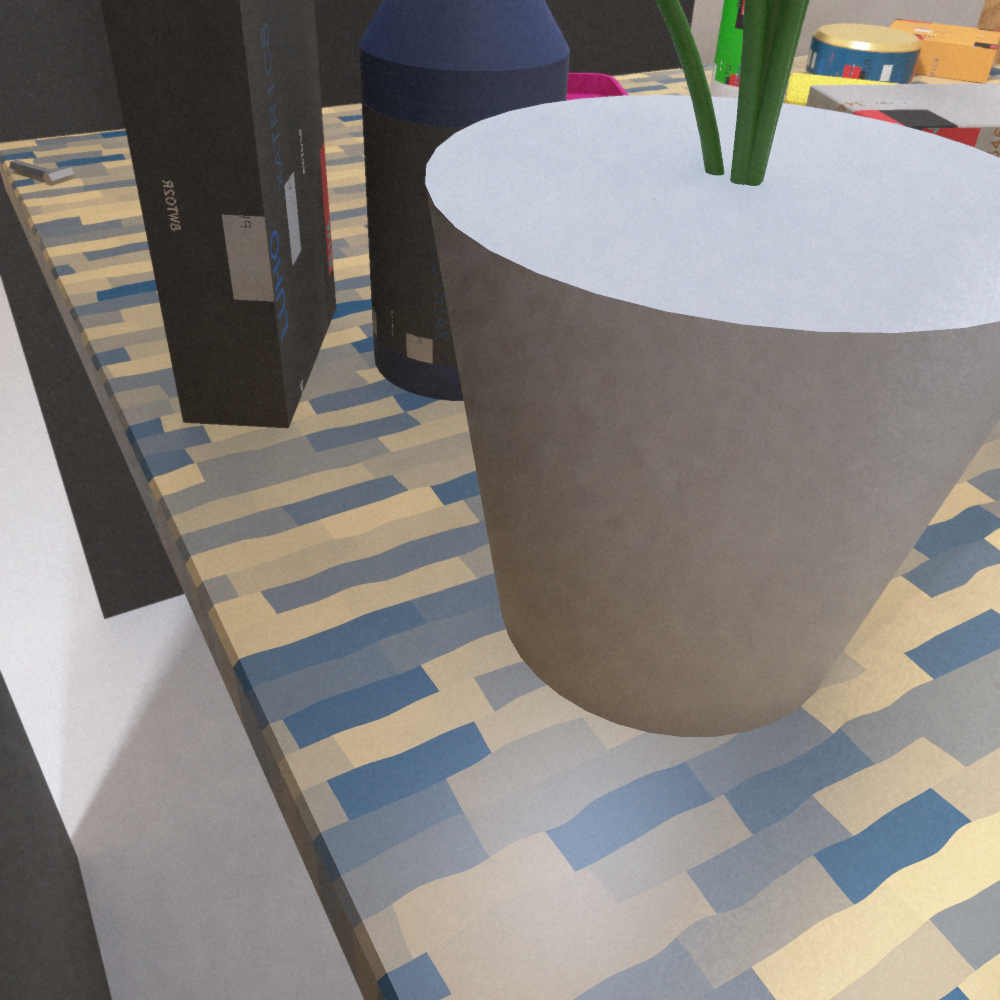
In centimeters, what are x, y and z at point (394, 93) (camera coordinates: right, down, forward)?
(-3.3, -12.7, 29.6)

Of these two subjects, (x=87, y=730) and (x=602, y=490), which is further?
(x=87, y=730)

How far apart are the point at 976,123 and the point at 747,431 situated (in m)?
0.378

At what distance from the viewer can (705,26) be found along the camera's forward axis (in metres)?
3.738

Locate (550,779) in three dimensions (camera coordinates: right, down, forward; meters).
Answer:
(0.012, 0.066, 0.223)

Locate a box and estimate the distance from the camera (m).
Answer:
(952, 50), 0.783 m

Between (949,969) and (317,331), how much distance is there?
29.5cm

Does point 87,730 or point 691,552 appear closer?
point 691,552

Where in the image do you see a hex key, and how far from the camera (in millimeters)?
[42, 172], 518 millimeters

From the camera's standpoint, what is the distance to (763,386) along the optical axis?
0.153 metres

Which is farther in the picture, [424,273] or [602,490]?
[424,273]

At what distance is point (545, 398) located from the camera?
176 millimetres

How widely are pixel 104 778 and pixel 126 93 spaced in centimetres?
93.4

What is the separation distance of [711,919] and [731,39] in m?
0.646

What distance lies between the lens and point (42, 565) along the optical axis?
1304 millimetres

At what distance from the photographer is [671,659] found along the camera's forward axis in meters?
0.211

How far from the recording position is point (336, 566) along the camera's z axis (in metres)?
0.280

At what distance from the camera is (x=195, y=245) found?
29.6 centimetres

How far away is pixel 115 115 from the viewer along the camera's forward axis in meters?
0.911
